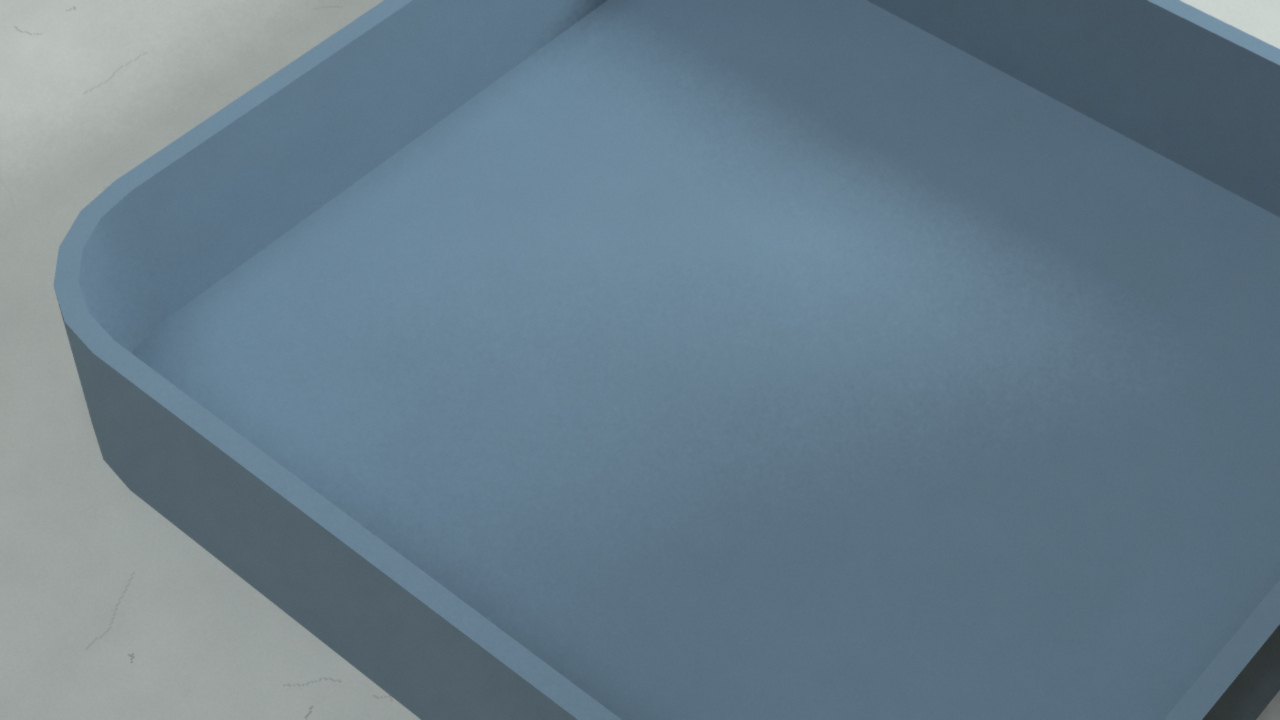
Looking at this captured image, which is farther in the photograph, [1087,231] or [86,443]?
[1087,231]

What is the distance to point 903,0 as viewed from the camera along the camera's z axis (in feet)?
2.320

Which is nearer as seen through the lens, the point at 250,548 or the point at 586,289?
the point at 250,548

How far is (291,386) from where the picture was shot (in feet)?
1.987

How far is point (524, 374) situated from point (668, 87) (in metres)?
0.127

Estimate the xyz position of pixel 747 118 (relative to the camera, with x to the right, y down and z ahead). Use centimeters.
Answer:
(3.3, -7.5, 68.0)

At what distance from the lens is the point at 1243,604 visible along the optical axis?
1.833 ft

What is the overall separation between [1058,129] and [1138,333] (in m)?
0.086

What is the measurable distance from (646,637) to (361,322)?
134mm

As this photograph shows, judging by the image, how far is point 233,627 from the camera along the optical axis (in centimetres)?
55.6

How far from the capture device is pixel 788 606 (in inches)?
21.95

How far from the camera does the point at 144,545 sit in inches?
22.55

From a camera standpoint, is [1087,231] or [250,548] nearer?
[250,548]

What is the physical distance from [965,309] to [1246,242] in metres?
0.090

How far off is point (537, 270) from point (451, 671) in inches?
6.41

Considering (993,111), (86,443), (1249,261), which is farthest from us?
(993,111)

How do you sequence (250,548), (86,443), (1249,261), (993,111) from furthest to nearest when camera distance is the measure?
(993,111) → (1249,261) → (86,443) → (250,548)

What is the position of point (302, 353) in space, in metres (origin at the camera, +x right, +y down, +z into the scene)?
(-0.094, -0.002, 0.614)

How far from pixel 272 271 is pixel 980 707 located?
9.47 inches

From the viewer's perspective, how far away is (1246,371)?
61.2 cm

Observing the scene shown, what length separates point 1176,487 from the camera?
58.4cm

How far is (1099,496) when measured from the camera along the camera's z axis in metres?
0.582

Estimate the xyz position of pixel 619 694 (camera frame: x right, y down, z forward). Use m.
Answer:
(-0.005, 0.082, 0.540)
